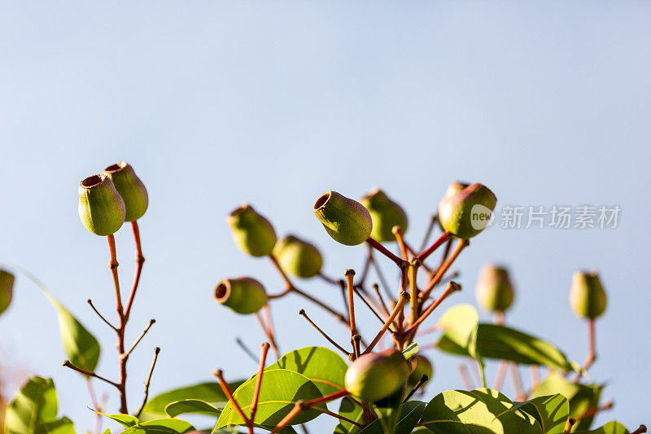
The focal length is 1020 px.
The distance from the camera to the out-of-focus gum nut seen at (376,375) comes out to 16.8 inches.
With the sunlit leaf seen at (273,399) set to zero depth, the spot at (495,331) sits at 5.7 inches.
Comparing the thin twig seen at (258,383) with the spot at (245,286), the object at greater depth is the spot at (245,286).
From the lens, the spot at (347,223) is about 19.4 inches away.
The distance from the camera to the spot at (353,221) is 19.4 inches.
